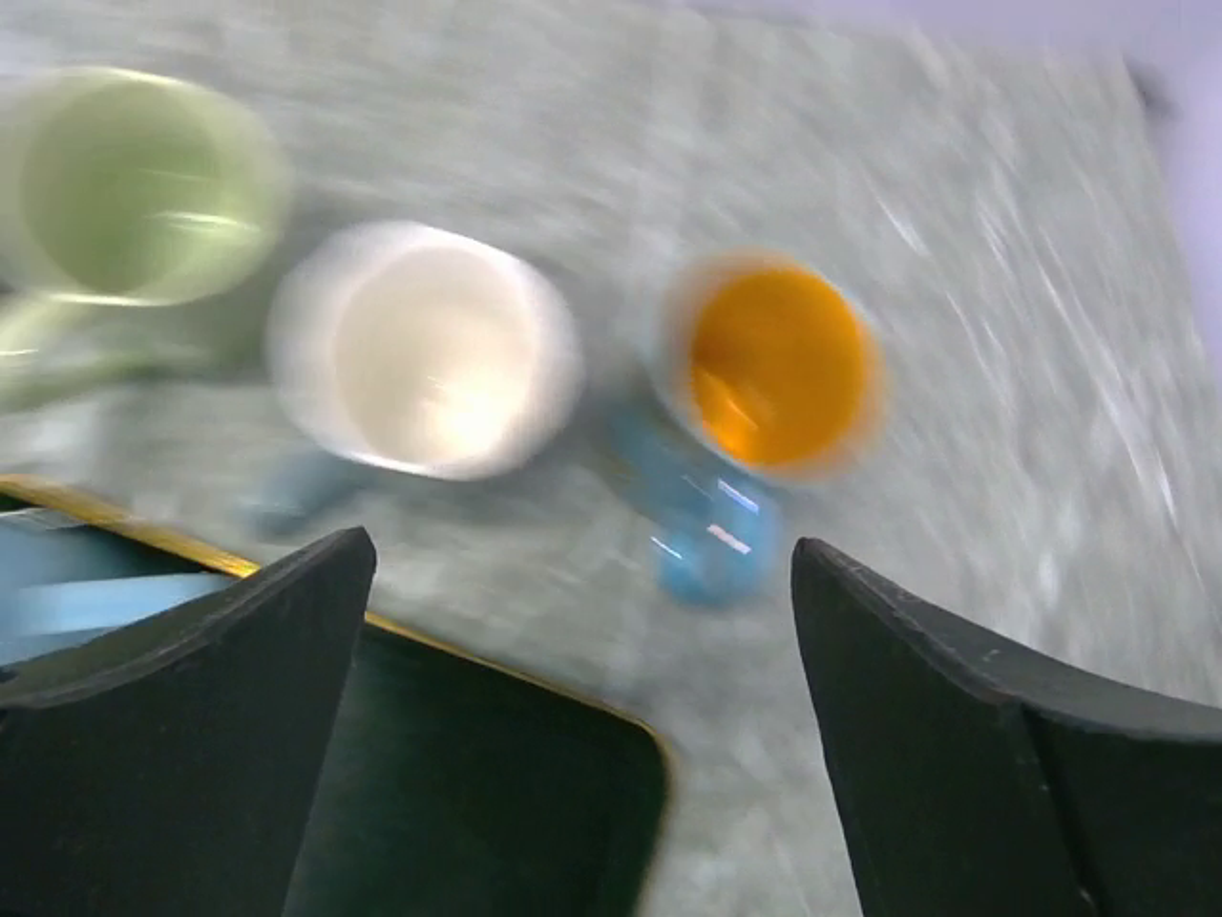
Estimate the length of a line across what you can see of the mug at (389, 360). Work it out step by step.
Actual size ≈ 14.0 cm
Edges: (277, 391), (568, 312)
Apparent size = sqrt((568 - 277)^2 + (391 - 312)^2) = 302 px
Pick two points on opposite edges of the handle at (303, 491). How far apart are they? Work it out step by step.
Actual size ≈ 2.8 cm
Edges: (284, 460), (317, 514)
Apparent size = sqrt((317 - 284)^2 + (514 - 460)^2) = 63 px
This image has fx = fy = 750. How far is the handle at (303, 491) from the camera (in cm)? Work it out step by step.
Distance from the camera = focal length * actual size / apparent size = 750 * 2.8 / 63 = 33.3 cm
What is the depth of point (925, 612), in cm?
10.2
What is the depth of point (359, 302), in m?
0.240
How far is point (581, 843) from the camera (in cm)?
31.7
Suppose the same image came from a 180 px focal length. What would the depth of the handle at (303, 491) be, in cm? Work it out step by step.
Distance from the camera = focal length * actual size / apparent size = 180 * 2.8 / 63 = 8.0 cm
